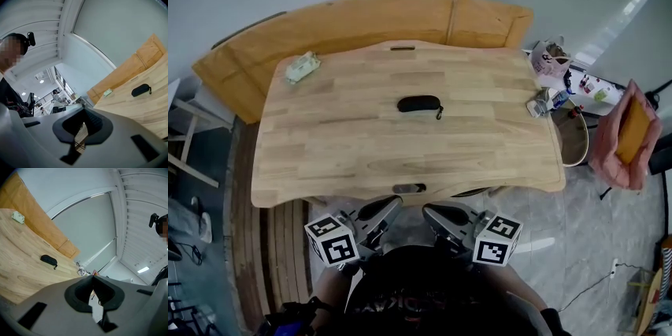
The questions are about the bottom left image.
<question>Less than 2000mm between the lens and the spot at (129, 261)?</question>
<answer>No</answer>
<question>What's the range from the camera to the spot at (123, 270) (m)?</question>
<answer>2.836</answer>
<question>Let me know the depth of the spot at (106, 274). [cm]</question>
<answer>310.6</answer>
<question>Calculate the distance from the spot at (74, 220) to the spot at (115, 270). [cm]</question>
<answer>385.6</answer>
